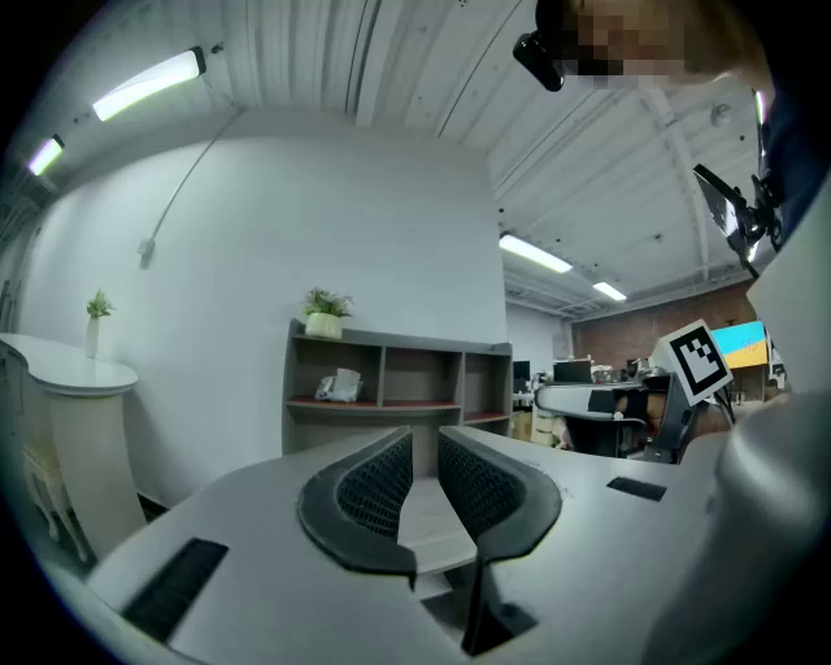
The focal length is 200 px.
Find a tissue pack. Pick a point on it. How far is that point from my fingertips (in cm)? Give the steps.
Where the fingertips would meet: pixel (433, 421), depth ≈ 11.0 cm
Tissue pack: pixel (340, 386), depth ≈ 62.0 cm
Ahead = object depth - fingertip depth = 62.0 - 11.0 = 51.0 cm
Right of the fingertips ≈ -27.5 cm
Down from the fingertips ≈ 13.2 cm
Distance = √(ahead² + right² + down²) = √(51.0² + (-27.5)² + 13.2²) = 59.4 cm
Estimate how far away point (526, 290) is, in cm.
388.1
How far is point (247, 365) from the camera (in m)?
0.60
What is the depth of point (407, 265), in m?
0.88
